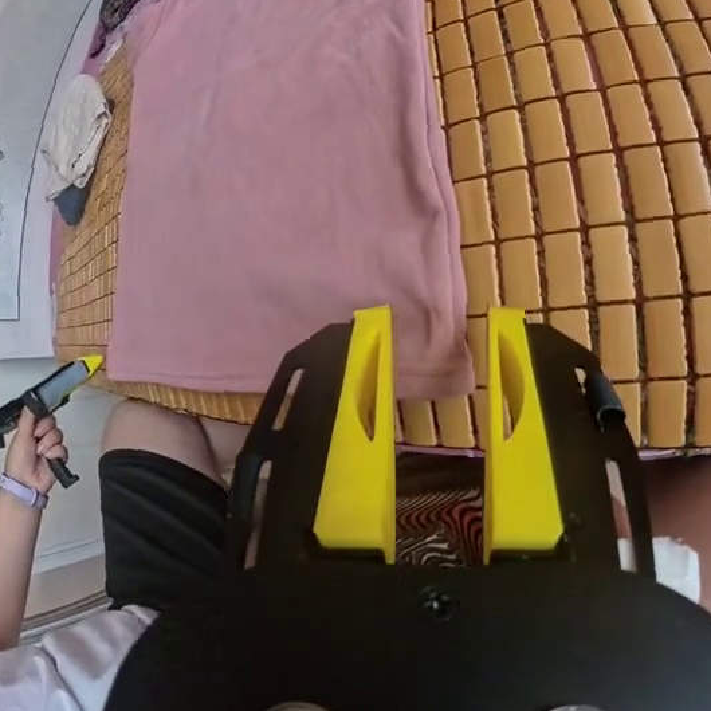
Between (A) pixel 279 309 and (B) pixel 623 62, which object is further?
(A) pixel 279 309

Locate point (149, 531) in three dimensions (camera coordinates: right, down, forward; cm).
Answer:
(-22.7, 18.8, 36.1)

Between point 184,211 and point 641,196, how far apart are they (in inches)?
15.89

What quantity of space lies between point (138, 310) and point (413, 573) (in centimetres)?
49.4

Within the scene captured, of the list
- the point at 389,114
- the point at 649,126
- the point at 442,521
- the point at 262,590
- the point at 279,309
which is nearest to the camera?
the point at 262,590

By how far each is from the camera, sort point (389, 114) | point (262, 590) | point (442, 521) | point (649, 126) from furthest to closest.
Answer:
point (442, 521) > point (389, 114) > point (649, 126) > point (262, 590)

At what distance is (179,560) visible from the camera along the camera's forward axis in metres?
0.347

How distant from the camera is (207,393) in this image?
0.377 m

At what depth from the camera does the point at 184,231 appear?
1.205 feet

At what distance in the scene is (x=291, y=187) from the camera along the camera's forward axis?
0.267m

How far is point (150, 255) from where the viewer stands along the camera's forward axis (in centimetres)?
41.9

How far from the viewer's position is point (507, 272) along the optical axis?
7.14 inches

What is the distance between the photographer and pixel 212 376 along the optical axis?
0.355m

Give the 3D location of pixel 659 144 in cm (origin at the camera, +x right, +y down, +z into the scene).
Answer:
(14.5, -10.3, 12.3)

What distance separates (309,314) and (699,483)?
27.3cm

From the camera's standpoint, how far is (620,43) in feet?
0.399

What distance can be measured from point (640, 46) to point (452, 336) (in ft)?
0.656

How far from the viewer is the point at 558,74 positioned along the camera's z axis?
0.482ft

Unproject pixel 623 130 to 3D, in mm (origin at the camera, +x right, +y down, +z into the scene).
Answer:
(130, -112, 133)

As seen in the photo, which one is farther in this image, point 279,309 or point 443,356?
point 279,309

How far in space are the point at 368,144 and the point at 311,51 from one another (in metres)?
0.121

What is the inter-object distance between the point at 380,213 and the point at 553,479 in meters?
0.196
